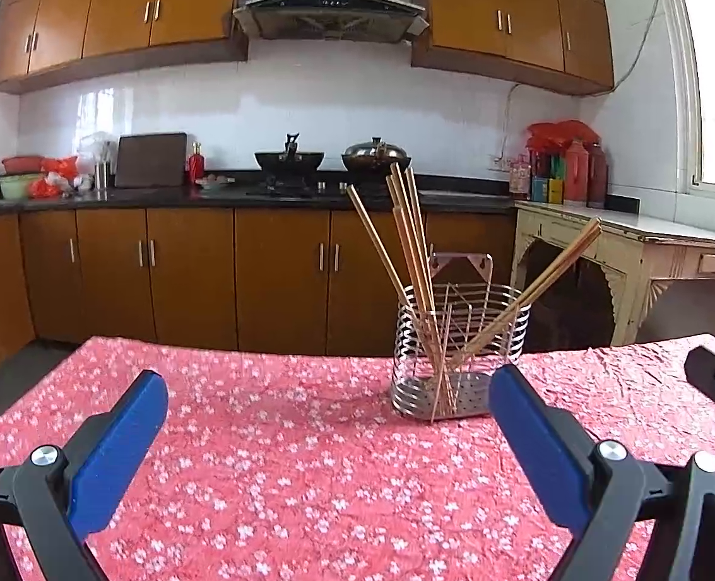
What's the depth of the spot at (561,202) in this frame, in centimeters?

about 178.7 cm

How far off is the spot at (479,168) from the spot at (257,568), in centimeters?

about 207.4 cm

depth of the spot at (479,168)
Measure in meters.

about 1.959 m

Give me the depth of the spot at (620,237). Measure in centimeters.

about 82.9 cm

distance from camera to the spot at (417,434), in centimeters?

about 36.8 cm

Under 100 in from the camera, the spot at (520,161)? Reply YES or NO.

YES

